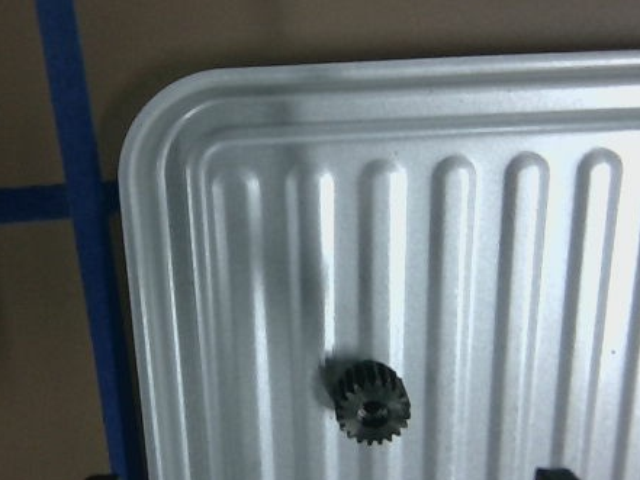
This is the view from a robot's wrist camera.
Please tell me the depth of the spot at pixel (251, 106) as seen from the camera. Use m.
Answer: Looks like 0.178 meters.
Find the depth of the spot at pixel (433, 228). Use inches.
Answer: 7.6 inches, roughly.
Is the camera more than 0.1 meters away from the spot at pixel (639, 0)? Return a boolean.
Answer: true
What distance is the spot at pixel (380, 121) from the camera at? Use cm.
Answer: About 18.2 centimeters.
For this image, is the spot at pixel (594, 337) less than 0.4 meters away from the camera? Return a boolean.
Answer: true
